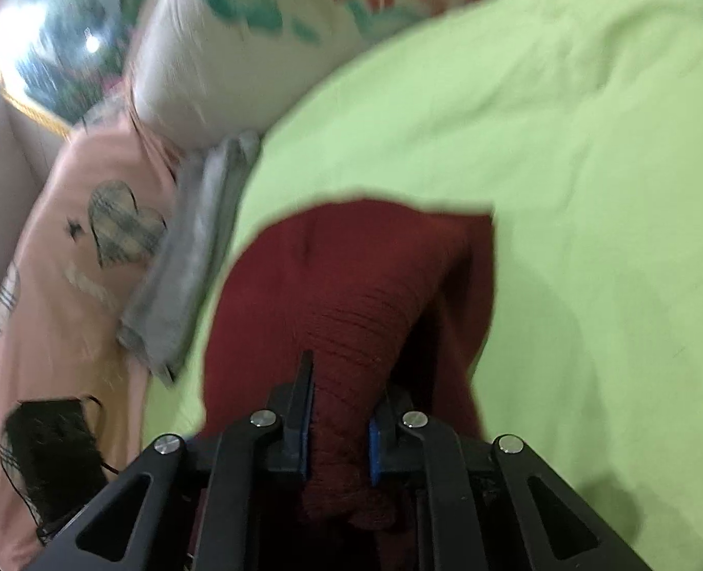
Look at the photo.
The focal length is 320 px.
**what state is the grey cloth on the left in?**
folded up

**Kindly provide the distance between the folded grey cloth at (187, 258) and the surface at (106, 434). Measure in inches. Format: JSON**
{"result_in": 16.7}

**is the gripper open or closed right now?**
it's closed on the dark red knit fabric.

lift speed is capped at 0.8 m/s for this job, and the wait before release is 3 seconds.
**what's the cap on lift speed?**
0.8 m/s

**i need the depth for the surface at (505, 448)
Measure in inches. Format: JSON**
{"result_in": 2.6}

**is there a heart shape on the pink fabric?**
yes, there's a checked heart on it.

